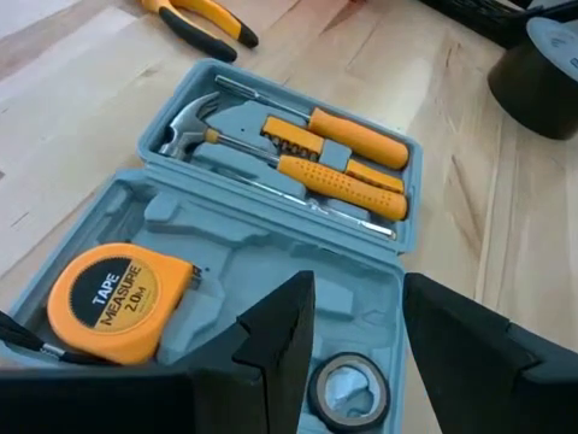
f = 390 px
In image terms, the vertical direction the tape measure at (121, 300) must move to reach the hammer at (189, 121) is up.
Looking at the gripper, you'd find the tape measure at (121, 300) off to the left in this shot.
Best lateral move for the gripper to clear the hammer at (189, 121): right.
